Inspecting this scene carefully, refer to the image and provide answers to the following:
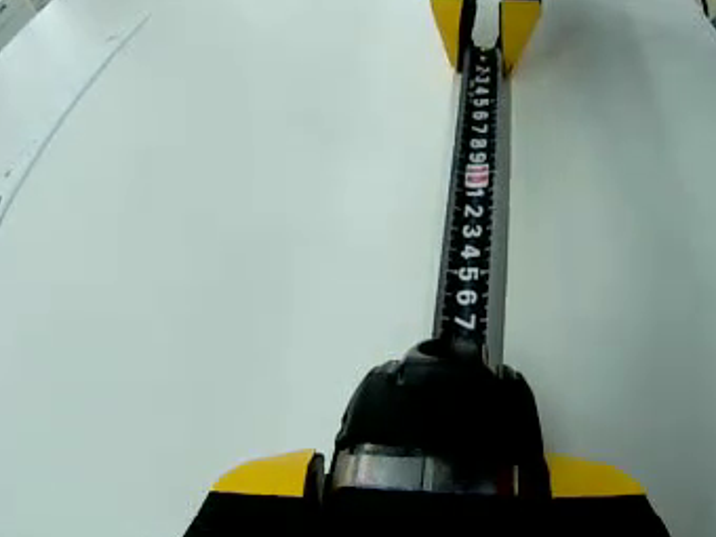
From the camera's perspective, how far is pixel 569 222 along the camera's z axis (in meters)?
0.19

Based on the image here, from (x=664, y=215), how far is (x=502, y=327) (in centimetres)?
10.2

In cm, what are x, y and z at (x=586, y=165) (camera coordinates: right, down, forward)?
(11.4, -5.3, 20.1)

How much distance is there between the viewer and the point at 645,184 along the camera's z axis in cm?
18.8

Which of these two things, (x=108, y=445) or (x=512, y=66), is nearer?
(x=108, y=445)

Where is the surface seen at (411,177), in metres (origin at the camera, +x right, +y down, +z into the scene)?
(0.026, -0.045, 0.219)

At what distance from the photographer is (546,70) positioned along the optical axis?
0.792 feet

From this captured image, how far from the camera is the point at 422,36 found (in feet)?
0.93

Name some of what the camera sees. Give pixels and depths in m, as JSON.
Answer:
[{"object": "black tape measure case", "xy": [434, 500], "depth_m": 0.072}]

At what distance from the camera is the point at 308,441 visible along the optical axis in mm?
168

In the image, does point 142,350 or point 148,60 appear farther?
point 148,60

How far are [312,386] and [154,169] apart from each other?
187 mm

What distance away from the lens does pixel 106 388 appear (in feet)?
0.66

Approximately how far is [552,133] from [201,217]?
0.20 meters

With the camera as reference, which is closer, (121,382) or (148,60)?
(121,382)

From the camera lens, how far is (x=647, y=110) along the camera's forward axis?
8.29 inches

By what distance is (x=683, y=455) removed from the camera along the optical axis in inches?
5.02

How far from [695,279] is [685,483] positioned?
0.09m
